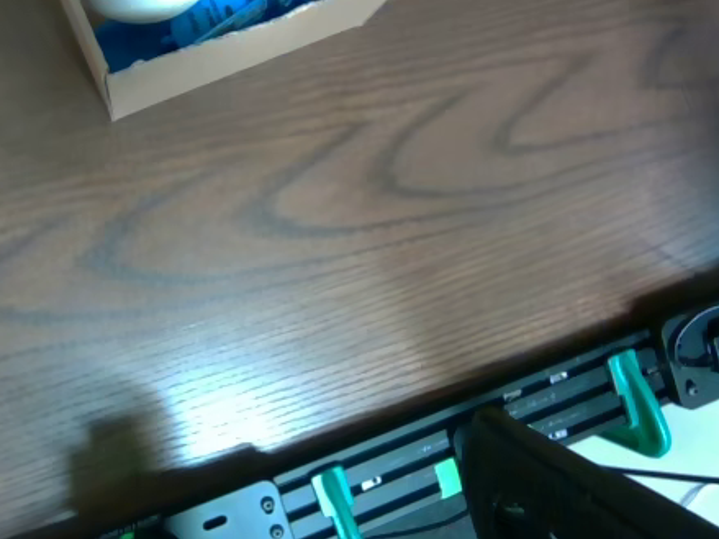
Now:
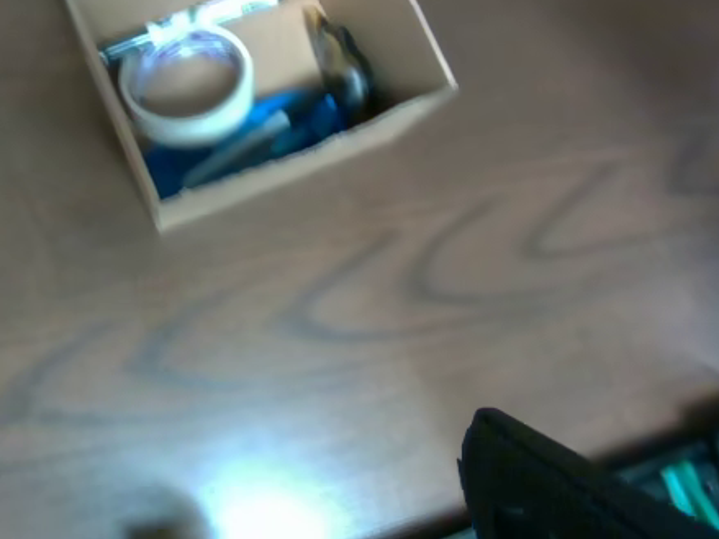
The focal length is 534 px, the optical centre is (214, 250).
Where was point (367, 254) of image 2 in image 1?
[333, 146]
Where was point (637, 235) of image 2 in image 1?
[606, 129]
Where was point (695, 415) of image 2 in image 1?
[642, 306]
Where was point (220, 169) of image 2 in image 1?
[176, 45]
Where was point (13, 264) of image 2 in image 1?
out of view
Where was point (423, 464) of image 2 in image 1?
[383, 356]
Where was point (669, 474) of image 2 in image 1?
[613, 361]
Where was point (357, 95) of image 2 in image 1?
out of view
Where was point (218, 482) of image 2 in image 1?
[181, 376]
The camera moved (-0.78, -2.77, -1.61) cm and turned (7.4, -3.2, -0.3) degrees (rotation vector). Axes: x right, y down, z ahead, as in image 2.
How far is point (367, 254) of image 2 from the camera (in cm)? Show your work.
Same point in image 1: (333, 146)
Lens distortion: small
Corrected for the turn = (333, 146) rotated by (-7.4, 3.2, 0.3) degrees = (363, 216)
Disparity in y = 216 − 254 = -38 px
Pixels from centre = 216 − 250 = -34 px
Depth = (focal length × move down − pixels from centre × move ahead) / disparity = (534 × (-2.77) − (-34) × (-1.61)) / (-38) = (-1479.18 − 54.74) / (-38) = -1533.92 / (-38) = 40.4 cm
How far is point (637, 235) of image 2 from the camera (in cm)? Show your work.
Same point in image 1: (606, 129)
Lens distortion: small
Corrected for the turn = (606, 129) rotated by (-7.4, 3.2, 0.3) degrees = (645, 198)
Disparity in y = 198 − 235 = -37 px
Pixels from centre = 198 − 250 = -52 px
Depth = (focal length × move down − pixels from centre × move ahead) / disparity = (534 × (-2.77) − (-52) × (-1.61)) / (-37) = (-1479.18 − 83.72) / (-37) = -1562.9 / (-37) = 42.2 cm
